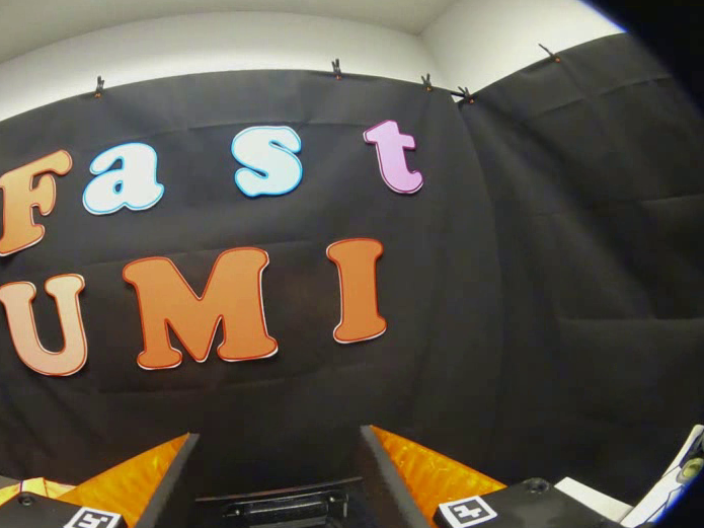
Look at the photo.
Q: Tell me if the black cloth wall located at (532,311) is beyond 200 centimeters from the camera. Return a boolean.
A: false
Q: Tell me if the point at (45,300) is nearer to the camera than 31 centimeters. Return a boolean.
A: false
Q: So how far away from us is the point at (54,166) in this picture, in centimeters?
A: approx. 59.6 centimeters
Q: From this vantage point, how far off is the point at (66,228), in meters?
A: approx. 0.603 meters
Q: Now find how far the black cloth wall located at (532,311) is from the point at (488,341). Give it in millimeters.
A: approx. 197 millimeters
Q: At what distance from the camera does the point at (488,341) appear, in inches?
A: approx. 41.1 inches
